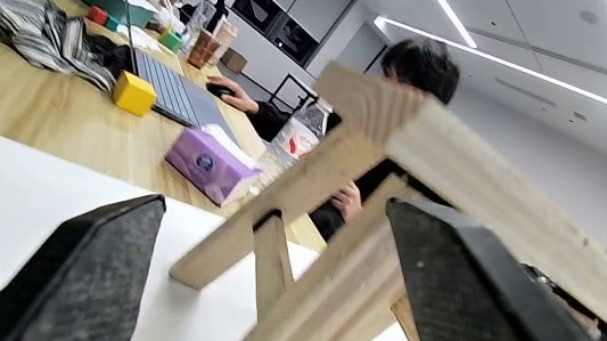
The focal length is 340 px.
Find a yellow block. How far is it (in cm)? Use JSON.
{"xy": [136, 95], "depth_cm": 55.3}
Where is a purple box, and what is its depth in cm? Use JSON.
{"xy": [204, 154], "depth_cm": 49.4}
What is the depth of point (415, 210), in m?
0.083
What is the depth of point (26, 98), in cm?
42.2
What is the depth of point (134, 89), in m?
0.547
